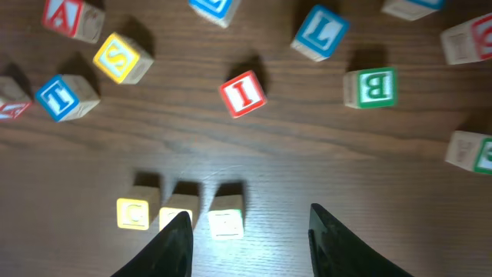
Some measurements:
to point at the yellow block located at (x=117, y=57) how must the gripper move in left right and up down
left by 105 millimetres, up by 46 millimetres

to point at the red-edged block located at (x=241, y=91) how must the gripper move in left right and up down
left by 2 millimetres, up by 20 millimetres

how far ahead along the gripper direction is the yellow block located at (x=117, y=57)
140 millimetres

